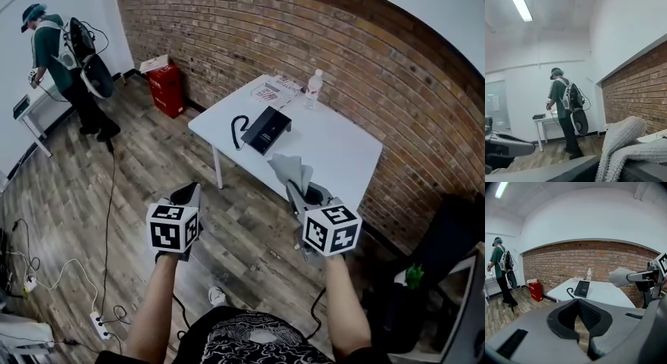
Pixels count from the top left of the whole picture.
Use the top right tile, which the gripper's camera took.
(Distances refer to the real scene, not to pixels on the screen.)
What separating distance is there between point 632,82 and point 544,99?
2411mm

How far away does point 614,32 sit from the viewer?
1.349 m

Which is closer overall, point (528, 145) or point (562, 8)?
point (528, 145)

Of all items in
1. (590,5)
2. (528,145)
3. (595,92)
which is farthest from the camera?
(595,92)

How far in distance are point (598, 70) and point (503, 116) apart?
2940 millimetres

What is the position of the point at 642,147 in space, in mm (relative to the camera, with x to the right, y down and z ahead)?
(52, 46, 73)

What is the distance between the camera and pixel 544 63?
314.3 centimetres

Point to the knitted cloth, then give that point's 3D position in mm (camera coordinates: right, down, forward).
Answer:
[623,149], at (35, 46, 75)

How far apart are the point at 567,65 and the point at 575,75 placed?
0.355 metres

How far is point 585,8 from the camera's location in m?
2.403

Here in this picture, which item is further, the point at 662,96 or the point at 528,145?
the point at 662,96

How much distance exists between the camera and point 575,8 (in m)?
2.420

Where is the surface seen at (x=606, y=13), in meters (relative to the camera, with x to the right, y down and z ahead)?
(0.430, -1.294, 1.614)

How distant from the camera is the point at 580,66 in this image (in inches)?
123.25

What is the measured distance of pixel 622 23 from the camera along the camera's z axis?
1.112m

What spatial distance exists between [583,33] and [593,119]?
2.556 meters

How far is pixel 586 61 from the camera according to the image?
3.132 meters

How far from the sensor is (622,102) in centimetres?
165.5
